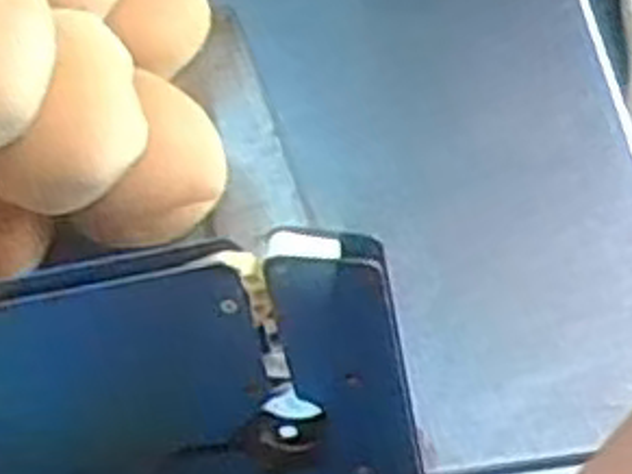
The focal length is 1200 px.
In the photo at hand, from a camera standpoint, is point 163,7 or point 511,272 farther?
point 163,7

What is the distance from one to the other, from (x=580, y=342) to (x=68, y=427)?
24.4 centimetres

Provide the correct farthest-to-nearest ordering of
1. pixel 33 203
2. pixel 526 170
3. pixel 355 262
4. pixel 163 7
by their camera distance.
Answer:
pixel 163 7
pixel 526 170
pixel 33 203
pixel 355 262

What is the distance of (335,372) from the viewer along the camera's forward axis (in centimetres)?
46.5

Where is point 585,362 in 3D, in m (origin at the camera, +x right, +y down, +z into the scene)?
(0.127, 0.059, 0.562)

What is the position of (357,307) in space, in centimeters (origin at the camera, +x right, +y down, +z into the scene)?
(1.5, 2.6, 44.3)

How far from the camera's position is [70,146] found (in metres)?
0.579

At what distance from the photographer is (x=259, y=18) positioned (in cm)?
81.2

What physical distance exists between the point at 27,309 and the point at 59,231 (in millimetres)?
179

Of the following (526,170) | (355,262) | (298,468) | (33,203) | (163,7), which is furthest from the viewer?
(163,7)

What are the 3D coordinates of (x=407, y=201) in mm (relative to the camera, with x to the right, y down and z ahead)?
(52, -20, 679)

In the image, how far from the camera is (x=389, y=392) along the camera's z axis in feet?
1.548

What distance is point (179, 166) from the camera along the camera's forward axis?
0.636m

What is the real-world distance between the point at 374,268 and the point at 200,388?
8.9 centimetres

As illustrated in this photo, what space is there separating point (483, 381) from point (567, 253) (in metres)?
0.096

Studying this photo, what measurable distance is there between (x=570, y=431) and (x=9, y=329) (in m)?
0.245

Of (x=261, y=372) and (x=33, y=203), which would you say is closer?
(x=261, y=372)

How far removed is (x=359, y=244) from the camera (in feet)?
1.418

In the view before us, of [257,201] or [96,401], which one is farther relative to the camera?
[257,201]

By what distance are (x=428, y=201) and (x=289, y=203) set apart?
3.06 inches

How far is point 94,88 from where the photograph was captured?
1.943ft

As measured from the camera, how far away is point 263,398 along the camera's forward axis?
47.3cm

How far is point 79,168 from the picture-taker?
0.587 m
